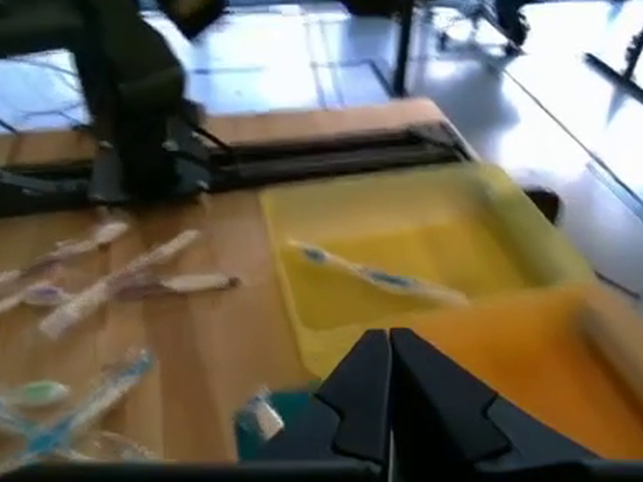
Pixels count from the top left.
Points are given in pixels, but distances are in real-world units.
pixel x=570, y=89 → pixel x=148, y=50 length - 295 centimetres.
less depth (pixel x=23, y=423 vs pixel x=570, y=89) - Pixel x=23, y=423.
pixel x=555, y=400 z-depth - 41 centimetres.
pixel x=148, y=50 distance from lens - 52 centimetres.
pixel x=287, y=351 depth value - 45 centimetres.
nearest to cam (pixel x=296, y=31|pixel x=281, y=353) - Pixel x=281, y=353.
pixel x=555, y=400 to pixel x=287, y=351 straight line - 22 centimetres.
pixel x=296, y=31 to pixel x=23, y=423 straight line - 332 centimetres.
